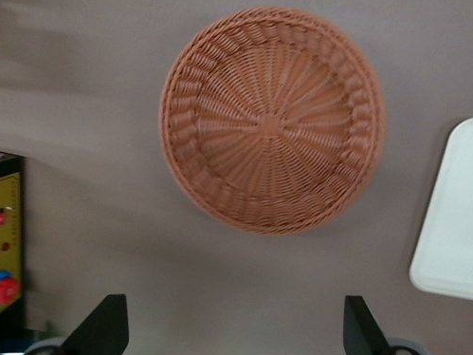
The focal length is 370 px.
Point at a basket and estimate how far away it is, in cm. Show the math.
Position in the image: (273, 113)
Edge pixels: (174, 63), (371, 176)
Size in the image = √((371 - 174)² + (176 - 63)²) = 227 px
Actual size ≈ 29.2 cm
Depth = focal length × actual size / size in the image = 370 × 29.2 / 227 = 47.6 cm
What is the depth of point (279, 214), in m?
0.53
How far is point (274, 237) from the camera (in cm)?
57.7
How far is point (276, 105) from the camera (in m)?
0.51
